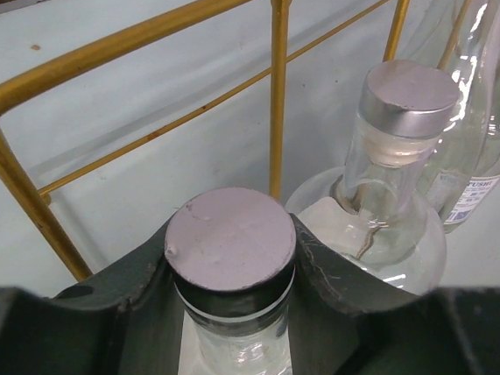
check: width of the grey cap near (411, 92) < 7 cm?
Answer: Yes.
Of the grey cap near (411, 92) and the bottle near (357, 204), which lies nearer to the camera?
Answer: The grey cap.
